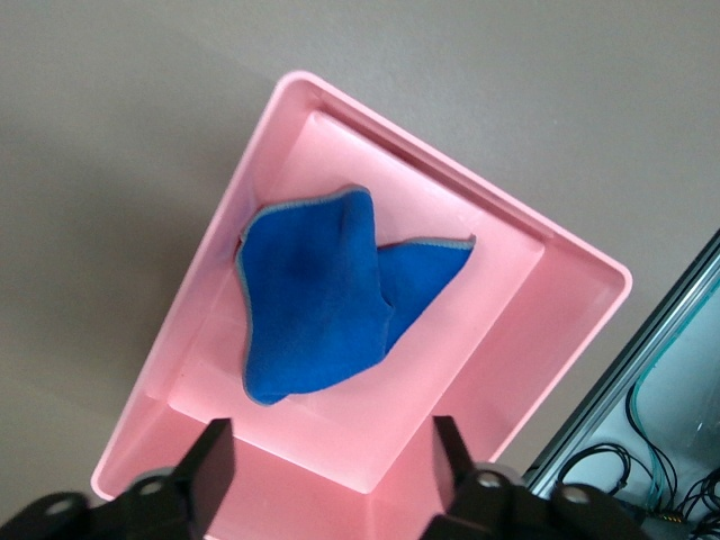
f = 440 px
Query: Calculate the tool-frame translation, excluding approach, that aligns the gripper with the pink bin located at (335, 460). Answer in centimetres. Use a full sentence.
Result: Aligning the claw with the pink bin located at (335, 460) in the end effector's frame takes 1 centimeter left and 15 centimeters down.
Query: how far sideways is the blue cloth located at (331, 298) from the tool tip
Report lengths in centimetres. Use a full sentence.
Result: Measured left/right from the fingertips, the blue cloth located at (331, 298) sits 1 centimeter left.
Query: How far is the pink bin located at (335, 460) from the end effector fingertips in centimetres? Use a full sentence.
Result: The distance separating the pink bin located at (335, 460) from the fingertips is 29 centimeters.
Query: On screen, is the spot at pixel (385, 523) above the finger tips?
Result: No.
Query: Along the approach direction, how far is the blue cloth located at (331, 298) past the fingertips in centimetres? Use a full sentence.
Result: The forward distance from the fingertips along the gripper's axis to the blue cloth located at (331, 298) is 16 centimeters.
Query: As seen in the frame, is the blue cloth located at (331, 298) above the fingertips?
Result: Yes.
